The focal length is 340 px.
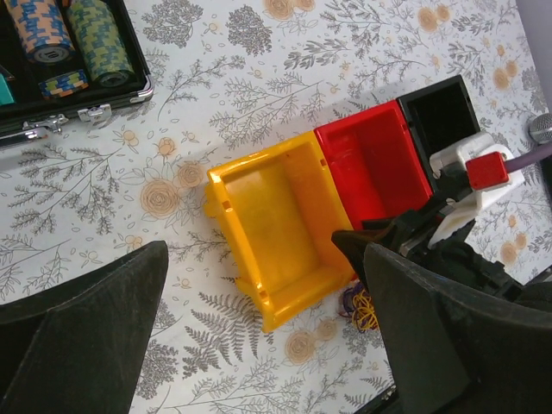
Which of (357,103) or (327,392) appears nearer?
(327,392)

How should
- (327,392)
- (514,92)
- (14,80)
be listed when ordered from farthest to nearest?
(514,92)
(327,392)
(14,80)

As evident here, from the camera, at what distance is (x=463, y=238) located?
26.4cm

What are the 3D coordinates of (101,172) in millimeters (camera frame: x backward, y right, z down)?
(-336, -168, -37)

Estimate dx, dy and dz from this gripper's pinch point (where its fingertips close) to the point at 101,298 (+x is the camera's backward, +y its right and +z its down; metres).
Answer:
(0.058, -0.044, 0.006)

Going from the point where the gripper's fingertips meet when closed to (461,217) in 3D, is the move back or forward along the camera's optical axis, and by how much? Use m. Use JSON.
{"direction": "forward", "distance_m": 0.081}

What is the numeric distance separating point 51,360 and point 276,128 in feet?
1.219

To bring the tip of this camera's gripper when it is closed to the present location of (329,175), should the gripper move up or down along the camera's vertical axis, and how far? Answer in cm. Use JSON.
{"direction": "up", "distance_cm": 5.3}

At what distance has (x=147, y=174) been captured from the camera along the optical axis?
0.353 meters

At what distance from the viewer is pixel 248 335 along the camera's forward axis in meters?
0.381

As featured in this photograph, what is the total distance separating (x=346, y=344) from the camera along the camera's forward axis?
16.87 inches

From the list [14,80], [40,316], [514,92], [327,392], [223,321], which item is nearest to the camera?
[40,316]

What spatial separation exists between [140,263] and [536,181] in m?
0.724

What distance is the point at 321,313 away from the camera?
0.419 meters

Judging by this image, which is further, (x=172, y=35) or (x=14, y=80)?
(x=172, y=35)

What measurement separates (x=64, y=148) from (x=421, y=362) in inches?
13.74

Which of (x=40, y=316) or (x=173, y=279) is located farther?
(x=173, y=279)

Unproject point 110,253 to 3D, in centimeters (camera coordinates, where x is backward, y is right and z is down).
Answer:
(-33.4, -15.7, 4.3)

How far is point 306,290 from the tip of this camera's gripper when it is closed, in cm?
23.3

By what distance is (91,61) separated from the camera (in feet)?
0.988

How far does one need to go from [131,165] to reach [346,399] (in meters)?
0.380

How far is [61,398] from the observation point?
0.076m

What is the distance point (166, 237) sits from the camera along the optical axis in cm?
35.5

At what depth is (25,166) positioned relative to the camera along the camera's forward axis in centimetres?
31.2

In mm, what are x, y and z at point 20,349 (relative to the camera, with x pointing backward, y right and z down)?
(-62, -46, 26)

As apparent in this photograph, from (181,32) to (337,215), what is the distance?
267 millimetres

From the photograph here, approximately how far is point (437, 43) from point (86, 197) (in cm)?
55.3
